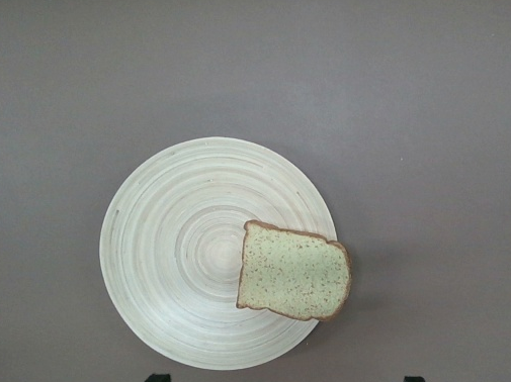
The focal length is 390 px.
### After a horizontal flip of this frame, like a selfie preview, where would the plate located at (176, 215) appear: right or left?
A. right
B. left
A. right

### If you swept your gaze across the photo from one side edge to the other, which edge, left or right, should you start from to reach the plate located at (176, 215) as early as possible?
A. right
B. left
B. left

